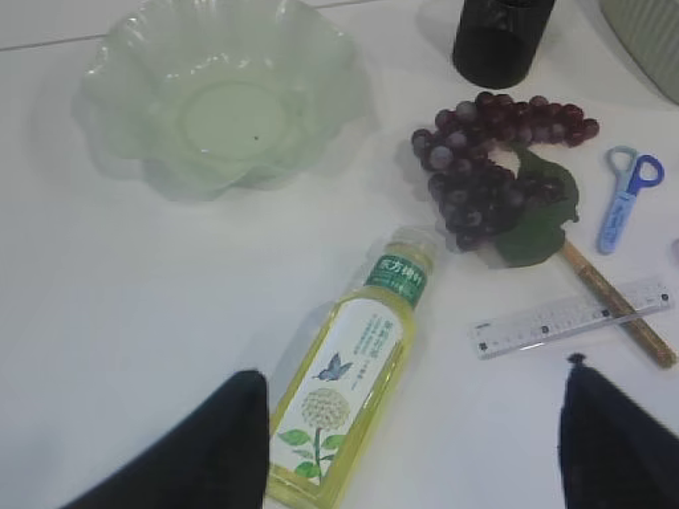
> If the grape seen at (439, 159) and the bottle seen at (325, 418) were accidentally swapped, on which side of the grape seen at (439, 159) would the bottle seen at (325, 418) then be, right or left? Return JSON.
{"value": "right"}
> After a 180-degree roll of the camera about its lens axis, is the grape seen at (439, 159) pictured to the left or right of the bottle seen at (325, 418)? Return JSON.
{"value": "left"}
